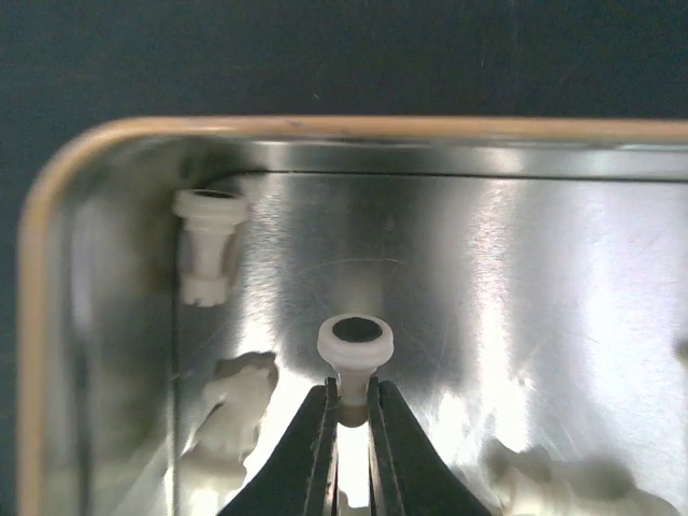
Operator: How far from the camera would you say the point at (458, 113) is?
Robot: approximately 113 millimetres
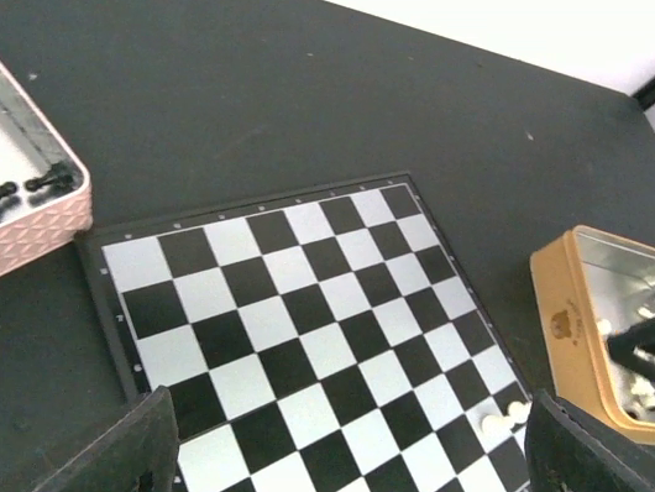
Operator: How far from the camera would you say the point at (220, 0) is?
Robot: approximately 486 millimetres
